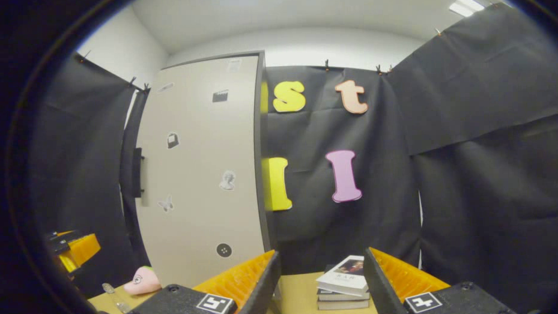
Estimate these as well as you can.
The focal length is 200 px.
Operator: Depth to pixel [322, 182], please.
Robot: 88.9 centimetres.
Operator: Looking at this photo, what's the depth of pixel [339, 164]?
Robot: 90.3 centimetres.
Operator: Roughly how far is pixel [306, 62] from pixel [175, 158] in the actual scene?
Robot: 104.0 centimetres.
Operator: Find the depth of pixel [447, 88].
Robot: 60.1 centimetres.
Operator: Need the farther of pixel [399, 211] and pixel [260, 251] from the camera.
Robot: Pixel [399, 211].
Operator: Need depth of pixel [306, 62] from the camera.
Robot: 108.1 centimetres.
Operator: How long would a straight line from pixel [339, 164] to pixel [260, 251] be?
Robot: 65.4 centimetres.
